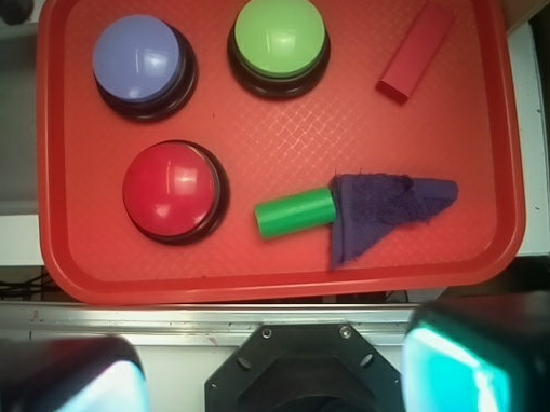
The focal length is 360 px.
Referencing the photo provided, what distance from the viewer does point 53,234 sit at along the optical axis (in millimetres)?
289

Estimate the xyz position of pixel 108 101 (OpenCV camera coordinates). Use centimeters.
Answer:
(-14.0, -8.8, 30.0)

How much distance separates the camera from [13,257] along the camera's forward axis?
0.297m

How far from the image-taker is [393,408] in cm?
25.3

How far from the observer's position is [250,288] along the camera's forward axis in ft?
0.933

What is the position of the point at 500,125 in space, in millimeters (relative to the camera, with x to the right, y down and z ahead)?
(198, -72, 306)

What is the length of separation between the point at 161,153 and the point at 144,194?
0.034 meters

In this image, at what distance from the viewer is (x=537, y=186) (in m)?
0.315

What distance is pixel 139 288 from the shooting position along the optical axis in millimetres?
288

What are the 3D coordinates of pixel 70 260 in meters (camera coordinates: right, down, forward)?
(-0.174, 0.046, 0.295)

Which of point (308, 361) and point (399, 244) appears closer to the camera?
point (308, 361)

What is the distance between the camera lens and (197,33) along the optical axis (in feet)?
1.046

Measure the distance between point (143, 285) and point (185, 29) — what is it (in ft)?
0.741

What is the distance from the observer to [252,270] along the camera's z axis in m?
0.298

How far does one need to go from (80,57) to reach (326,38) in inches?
8.52

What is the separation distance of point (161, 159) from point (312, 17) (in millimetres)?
163

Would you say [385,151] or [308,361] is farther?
[385,151]

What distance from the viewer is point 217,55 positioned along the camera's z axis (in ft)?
1.040

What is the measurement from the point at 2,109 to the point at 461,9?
0.432m

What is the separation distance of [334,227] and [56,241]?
0.757ft
